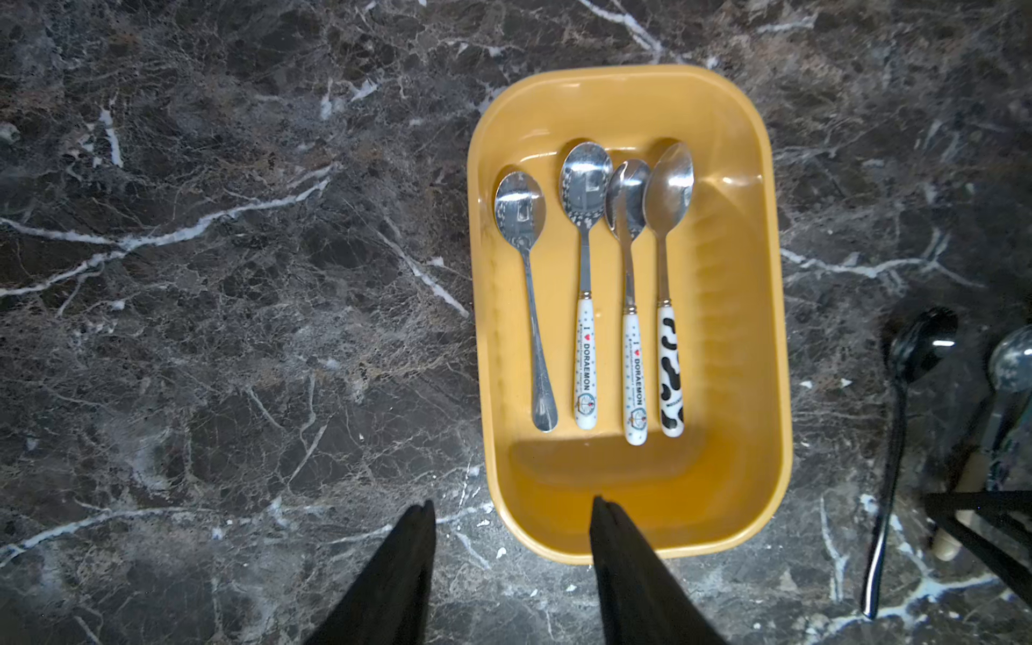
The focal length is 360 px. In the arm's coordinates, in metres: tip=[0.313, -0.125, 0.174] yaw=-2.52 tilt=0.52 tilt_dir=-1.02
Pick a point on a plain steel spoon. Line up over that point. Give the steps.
Plain steel spoon: at (517, 195)
Going straight down, the gripper lands at: (500, 420)
Error right in the picture ~ 0.013 m
Error up in the picture ~ 0.128 m
Picture right, in the arm's axes = (cos(yaw), sin(yaw)) = (cos(-2.52), sin(-2.52)) = (-0.813, -0.582)
Picture up, in the arm's axes = (-sin(yaw), cos(yaw)) = (0.582, -0.813)
Move = error right * picture right + error up * picture up = 0.013 * (-0.813, -0.582) + 0.128 * (0.582, -0.813) = (0.064, -0.112) m
Target = tip + move = (0.313, -0.125) + (0.064, -0.112) = (0.377, -0.237) m
Length of the move = sqrt(0.064**2 + (-0.112)**2) = 0.129 m
Already lined up (within 0.02 m)? 0.129 >= 0.02, so no
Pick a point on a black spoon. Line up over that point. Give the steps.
Black spoon: at (926, 341)
Going straight down, the gripper lands at: (500, 420)
Error right in the picture ~ 0.294 m
Error up in the picture ~ 0.038 m
Picture right, in the arm's axes = (cos(yaw), sin(yaw)) = (cos(-2.52), sin(-2.52)) = (-0.813, -0.582)
Picture up, in the arm's axes = (-sin(yaw), cos(yaw)) = (0.582, -0.813)
Move = error right * picture right + error up * picture up = 0.294 * (-0.813, -0.582) + 0.038 * (0.582, -0.813) = (-0.217, -0.202) m
Target = tip + move = (0.313, -0.125) + (-0.217, -0.202) = (0.096, -0.327) m
Length of the move = sqrt((-0.217)**2 + (-0.202)**2) = 0.296 m
Already lined up (within 0.02 m)? 0.296 >= 0.02, so no
